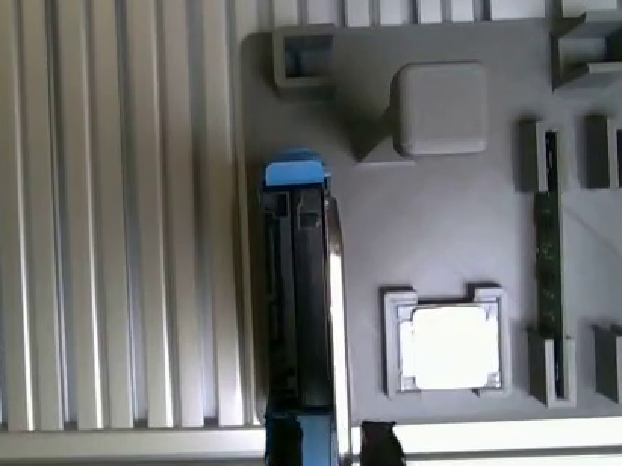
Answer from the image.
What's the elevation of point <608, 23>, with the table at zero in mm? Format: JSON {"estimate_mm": 39}
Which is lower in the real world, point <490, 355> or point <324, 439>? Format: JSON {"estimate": "point <490, 355>"}
